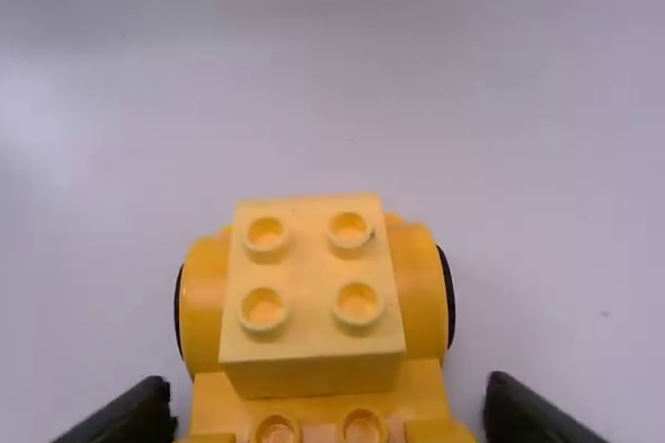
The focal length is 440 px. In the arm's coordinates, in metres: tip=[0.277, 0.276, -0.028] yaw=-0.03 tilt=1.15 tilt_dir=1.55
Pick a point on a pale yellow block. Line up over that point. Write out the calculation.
Pale yellow block: pixel (312, 299)
Where the gripper would land: (328, 399)
Gap right in the picture ≈ -0.001 m
Gap up in the picture ≈ 0.007 m
Picture right, in the arm's axes = (cos(yaw), sin(yaw)) = (cos(-0.03), sin(-0.03)) = (1.000, -0.030)
Picture up, in the arm's axes = (-sin(yaw), cos(yaw)) = (0.030, 1.000)
Move = gap right × picture right + gap up × picture up = -0.001 × (1.000, -0.030) + 0.007 × (0.030, 1.000) = (-0.001, 0.007) m
Target = tip + move = (0.277, 0.276) + (-0.001, 0.007) = (0.276, 0.283) m
Distance to move = √((-0.001)² + 0.007²) = 0.007 m
Lined up already (within 0.02 m)? 0.007 < 0.02, so yes
